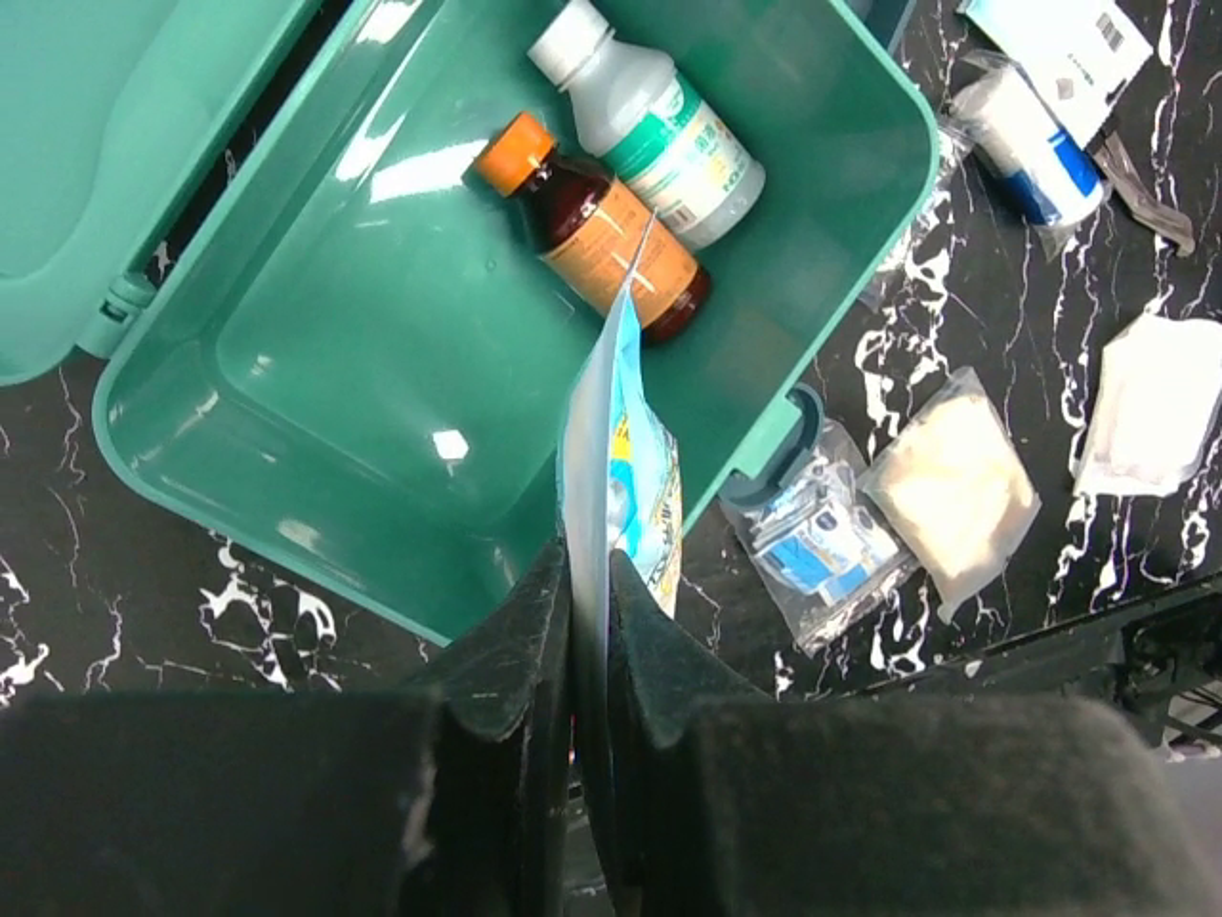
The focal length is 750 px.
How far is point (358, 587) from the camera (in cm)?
21.1
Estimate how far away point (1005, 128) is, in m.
0.343
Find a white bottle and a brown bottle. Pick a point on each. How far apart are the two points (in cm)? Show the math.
White bottle: at (642, 119), depth ≈ 27.2 cm
Brown bottle: at (587, 220), depth ≈ 27.6 cm
Difference in the image plane ≈ 4.1 cm
Depth difference = 27.6 − 27.2 = 0.4 cm
Distance = √(difference in the image plane² + depth difference²) = √(4.1² + 0.4²) = 4.1 cm
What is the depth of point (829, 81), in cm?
23.2
